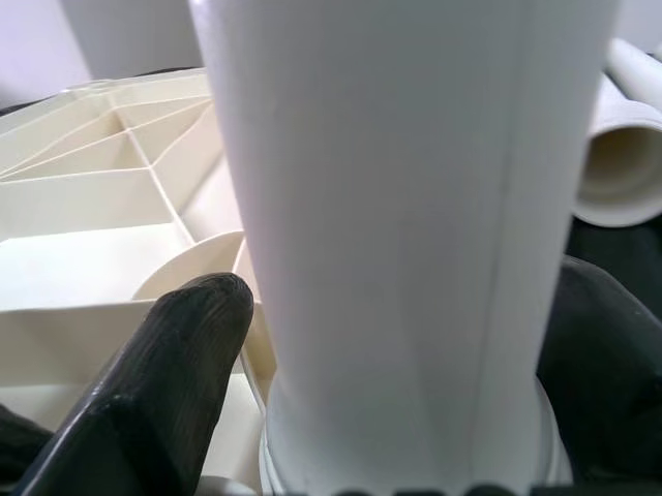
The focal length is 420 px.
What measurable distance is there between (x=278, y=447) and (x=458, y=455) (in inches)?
1.22

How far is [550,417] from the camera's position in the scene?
0.226ft

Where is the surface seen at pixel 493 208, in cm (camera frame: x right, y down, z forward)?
(2.0, -0.4, 5.1)

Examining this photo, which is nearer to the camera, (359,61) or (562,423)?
(359,61)

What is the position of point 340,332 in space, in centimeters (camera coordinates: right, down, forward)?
(0.1, 1.2, 5.8)

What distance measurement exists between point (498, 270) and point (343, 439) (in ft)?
0.12

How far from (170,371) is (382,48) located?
5.2 cm

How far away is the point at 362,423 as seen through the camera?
63mm

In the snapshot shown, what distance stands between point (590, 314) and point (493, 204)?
29 millimetres

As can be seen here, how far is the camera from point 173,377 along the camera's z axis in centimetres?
6.1

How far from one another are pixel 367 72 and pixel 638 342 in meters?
0.05

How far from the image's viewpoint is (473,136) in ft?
0.15

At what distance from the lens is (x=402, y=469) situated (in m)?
0.06

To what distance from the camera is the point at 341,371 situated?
6.0 centimetres

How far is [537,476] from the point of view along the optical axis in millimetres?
67

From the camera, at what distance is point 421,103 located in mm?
46

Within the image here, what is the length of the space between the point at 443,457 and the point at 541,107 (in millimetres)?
51

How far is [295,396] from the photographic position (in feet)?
0.23

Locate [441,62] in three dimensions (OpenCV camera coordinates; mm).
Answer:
(11, -19, 43)
